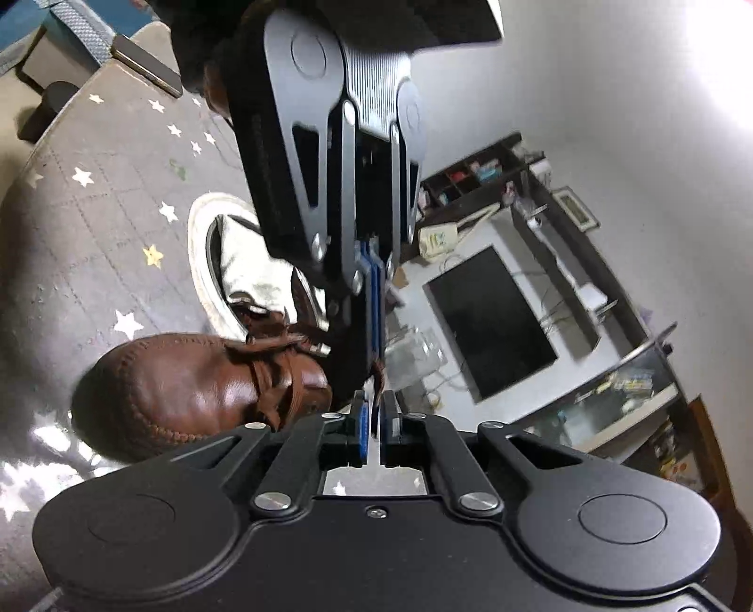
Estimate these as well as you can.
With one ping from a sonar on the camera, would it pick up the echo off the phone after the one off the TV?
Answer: No.
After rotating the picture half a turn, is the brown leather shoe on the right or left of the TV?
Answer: Right.
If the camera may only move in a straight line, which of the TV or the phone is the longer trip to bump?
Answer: The TV.
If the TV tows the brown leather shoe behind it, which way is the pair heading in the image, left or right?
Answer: Right.
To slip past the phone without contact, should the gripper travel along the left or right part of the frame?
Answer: Right.
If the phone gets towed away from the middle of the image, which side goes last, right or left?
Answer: Right.
